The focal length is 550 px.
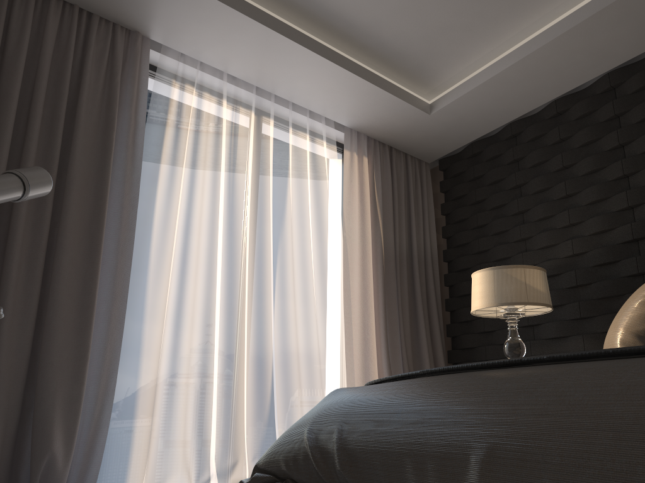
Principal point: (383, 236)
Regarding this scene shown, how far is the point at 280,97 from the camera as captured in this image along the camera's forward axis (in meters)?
3.77

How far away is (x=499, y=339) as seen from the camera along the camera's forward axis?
12.6 ft

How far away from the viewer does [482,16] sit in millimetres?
3249

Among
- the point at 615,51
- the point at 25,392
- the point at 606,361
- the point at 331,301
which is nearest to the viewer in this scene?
the point at 606,361

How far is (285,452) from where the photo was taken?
1564 mm

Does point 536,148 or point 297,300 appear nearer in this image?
point 297,300

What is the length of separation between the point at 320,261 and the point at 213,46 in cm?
149

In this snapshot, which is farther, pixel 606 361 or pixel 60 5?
pixel 60 5

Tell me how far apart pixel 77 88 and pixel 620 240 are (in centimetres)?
307

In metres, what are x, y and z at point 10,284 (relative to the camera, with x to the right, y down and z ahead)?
(-1.54, 0.20, 2.29)

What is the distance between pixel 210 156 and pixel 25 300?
1295mm

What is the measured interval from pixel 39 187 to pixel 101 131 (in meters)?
0.81

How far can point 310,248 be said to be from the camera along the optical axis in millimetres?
3655

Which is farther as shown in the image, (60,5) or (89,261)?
(60,5)

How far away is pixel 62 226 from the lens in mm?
2502

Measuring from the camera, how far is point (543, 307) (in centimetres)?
309

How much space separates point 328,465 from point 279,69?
8.66 feet

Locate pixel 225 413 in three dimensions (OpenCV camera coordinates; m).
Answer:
(-0.86, 0.97, 3.03)

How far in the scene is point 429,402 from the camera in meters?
1.22

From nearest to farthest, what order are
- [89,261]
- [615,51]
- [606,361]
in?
[606,361], [89,261], [615,51]

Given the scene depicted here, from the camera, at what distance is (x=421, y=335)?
4089 millimetres

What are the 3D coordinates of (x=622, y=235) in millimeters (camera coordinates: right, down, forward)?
(1396, -3, 3234)

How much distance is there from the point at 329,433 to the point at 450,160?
3.46m
